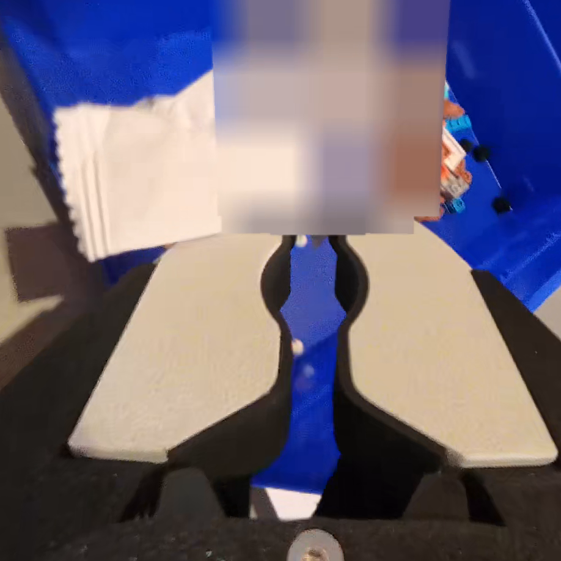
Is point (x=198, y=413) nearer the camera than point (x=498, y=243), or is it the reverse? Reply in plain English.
Point (x=198, y=413), it seems.
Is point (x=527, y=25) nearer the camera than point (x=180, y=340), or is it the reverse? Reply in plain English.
Point (x=180, y=340), it seems.
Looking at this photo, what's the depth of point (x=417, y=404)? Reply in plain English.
7.2 cm.
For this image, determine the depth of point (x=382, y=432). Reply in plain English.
7.1 cm.
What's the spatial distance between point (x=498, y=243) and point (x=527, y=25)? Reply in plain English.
I'd say 14.4 cm.
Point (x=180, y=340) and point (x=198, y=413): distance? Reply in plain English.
Roughly 1.4 cm in a straight line.
